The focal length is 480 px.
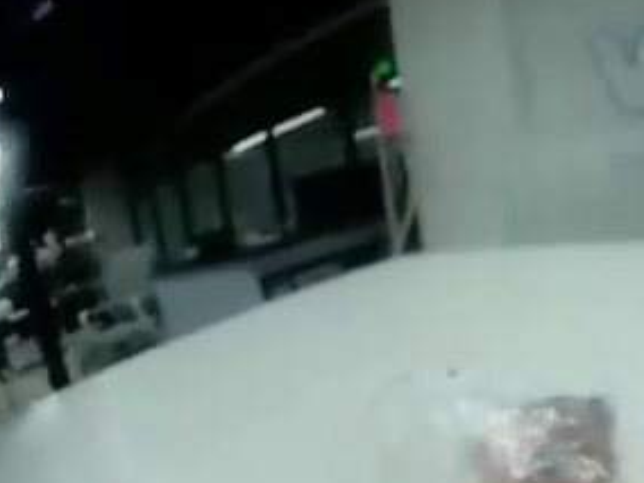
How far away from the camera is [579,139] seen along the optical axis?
2.494 metres

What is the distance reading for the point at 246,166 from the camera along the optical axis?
4.347 m

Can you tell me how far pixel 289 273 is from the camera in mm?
2423

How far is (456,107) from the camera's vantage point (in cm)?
275.0

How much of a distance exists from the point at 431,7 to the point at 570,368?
2995mm

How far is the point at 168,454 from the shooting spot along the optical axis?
32.2cm

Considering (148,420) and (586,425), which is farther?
(148,420)

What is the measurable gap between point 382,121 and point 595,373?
2767mm

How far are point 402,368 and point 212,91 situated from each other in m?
4.555

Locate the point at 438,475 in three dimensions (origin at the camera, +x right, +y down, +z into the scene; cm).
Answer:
(5.4, 11.7, 21.6)

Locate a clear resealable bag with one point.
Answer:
(504,441)

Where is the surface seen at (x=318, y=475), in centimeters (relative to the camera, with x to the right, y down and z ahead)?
(-0.8, 12.8, 24.8)

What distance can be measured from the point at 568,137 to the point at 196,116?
11.325 feet

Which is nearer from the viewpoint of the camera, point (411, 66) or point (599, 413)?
point (599, 413)

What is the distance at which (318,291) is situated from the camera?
91.9 centimetres

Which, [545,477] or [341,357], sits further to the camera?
[341,357]

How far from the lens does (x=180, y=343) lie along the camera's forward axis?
72.2 cm

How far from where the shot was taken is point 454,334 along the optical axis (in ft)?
1.460
